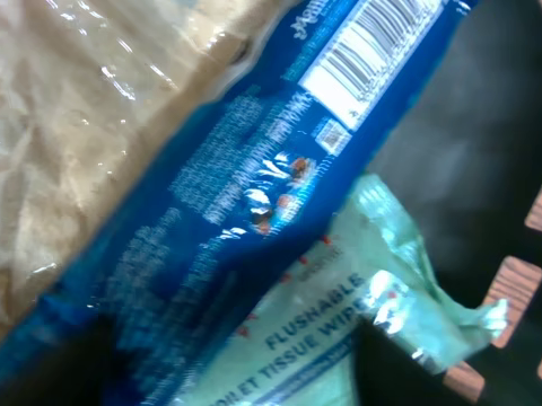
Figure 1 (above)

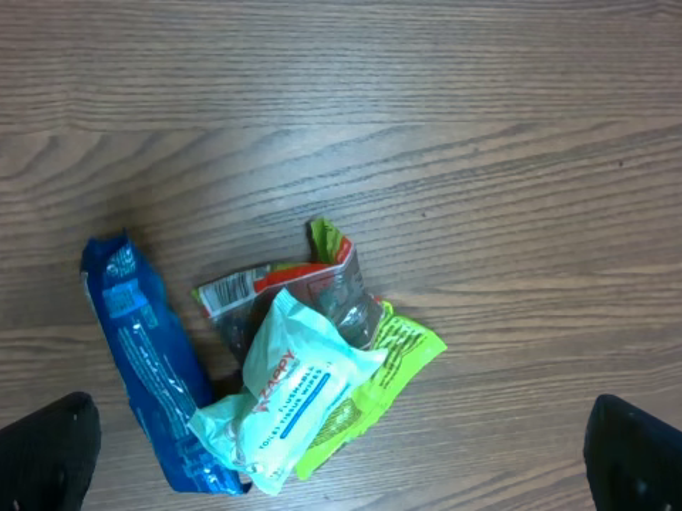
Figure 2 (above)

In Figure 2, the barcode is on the left.
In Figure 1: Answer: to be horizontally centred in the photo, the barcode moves left.
